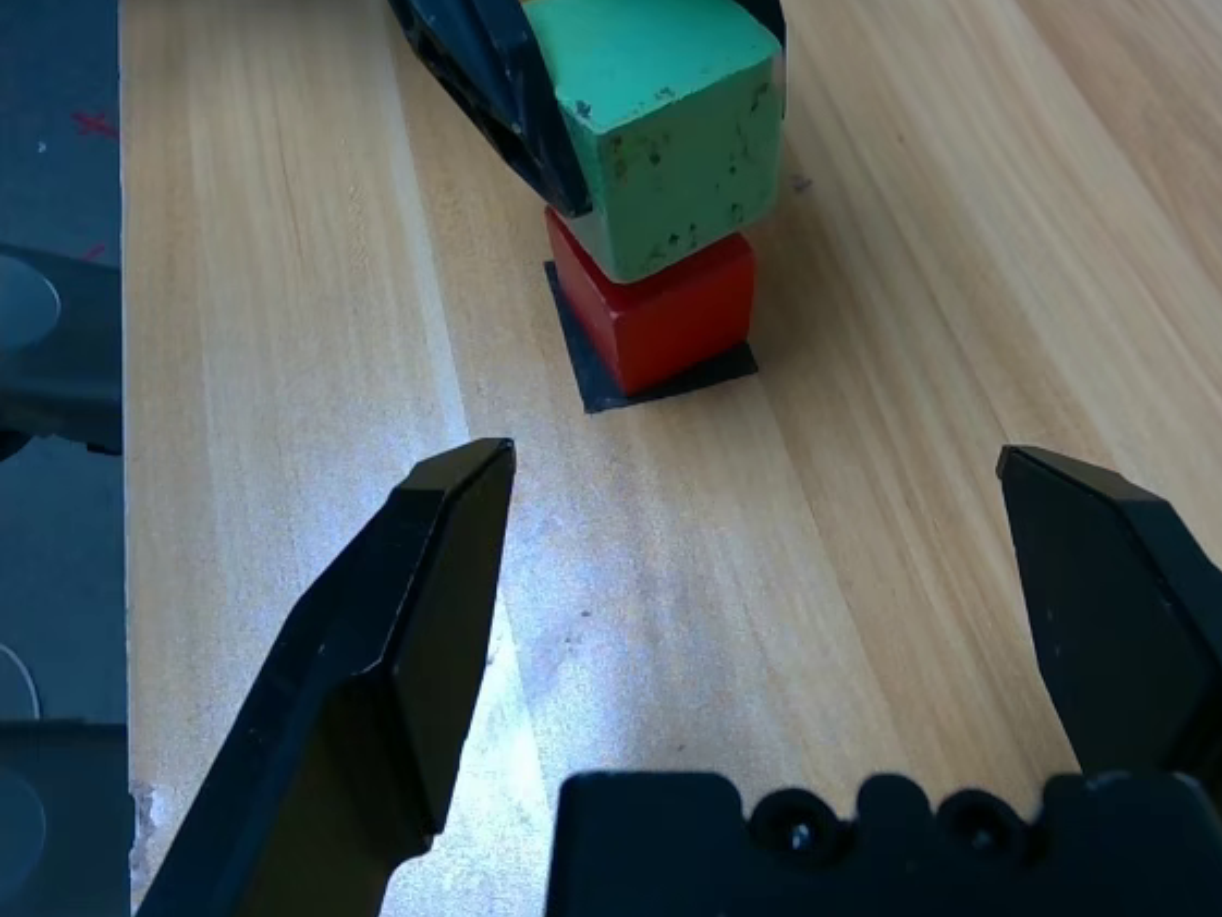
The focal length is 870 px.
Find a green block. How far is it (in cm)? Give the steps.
Pixel: (661, 66)
Edge pixels: (571, 132), (776, 89)
Size in pixels = sqrt((776 - 571)^2 + (132 - 89)^2) = 209 px
True size: about 4.1 cm
Depth = focal length * true size / size in pixels = 870 * 4.1 / 209 = 17.1 cm
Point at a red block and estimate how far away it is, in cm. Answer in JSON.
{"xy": [680, 316], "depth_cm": 21.7}
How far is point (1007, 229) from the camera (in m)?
0.255
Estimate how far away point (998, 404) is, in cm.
22.7
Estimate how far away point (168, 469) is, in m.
0.230
